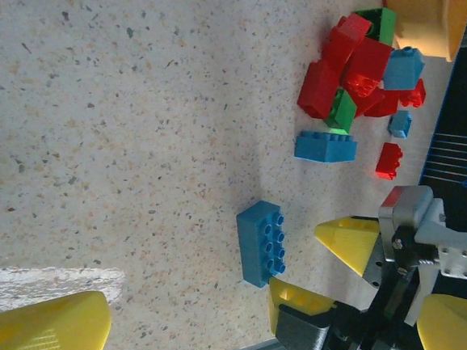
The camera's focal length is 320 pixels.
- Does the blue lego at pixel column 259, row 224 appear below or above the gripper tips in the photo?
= above
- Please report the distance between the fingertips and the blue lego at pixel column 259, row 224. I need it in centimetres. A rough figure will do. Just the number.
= 14
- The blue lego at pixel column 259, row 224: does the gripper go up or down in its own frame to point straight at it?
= down
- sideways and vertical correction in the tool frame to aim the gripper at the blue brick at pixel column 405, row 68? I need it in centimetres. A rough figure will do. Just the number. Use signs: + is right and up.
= (14, 4)
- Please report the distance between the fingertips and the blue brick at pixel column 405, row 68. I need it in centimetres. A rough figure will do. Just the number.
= 31
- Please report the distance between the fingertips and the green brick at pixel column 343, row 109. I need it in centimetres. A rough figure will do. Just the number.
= 26
